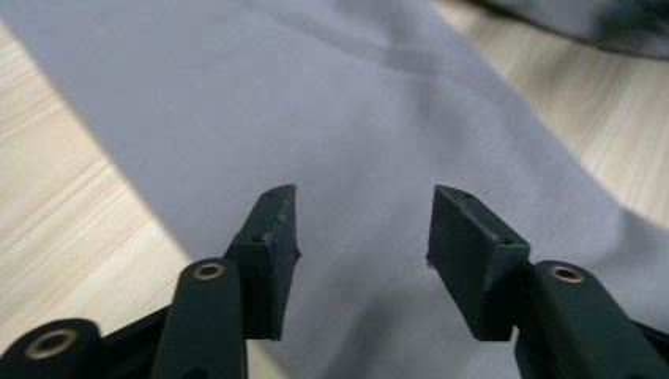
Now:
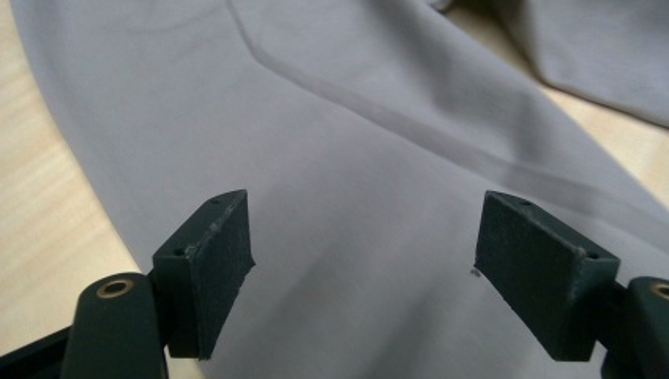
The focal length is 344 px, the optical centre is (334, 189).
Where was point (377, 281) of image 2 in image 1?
[292, 149]
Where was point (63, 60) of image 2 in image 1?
out of view
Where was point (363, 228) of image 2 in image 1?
[283, 113]
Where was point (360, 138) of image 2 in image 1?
[284, 49]
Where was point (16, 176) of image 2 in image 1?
out of view
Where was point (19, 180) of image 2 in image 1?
out of view
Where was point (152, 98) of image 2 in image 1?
[97, 16]
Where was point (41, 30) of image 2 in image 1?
out of view
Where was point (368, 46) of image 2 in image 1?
out of view
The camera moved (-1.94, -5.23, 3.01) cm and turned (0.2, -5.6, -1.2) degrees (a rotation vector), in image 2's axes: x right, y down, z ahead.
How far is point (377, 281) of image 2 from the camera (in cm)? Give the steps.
In image 1: (292, 149)
Lens distortion: small
Without the rotation = (292, 149) rotated by (-0.2, 5.6, 1.2) degrees = (327, 150)
Shift in y = 150 - 281 = -131 px
Pixels from centre = 150 - 189 = -39 px
Depth = (focal length × move down - pixels from centre × move ahead) / shift = (344 × (-5.23) - (-39) × 3.01) / (-131) = (-1799.12 - (-117.39)) / (-131) = -1681.73 / (-131) = 12.8 cm
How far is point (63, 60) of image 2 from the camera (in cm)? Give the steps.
In image 1: out of view, so can't triangulate
Depth by eye ≈ 18.2 cm
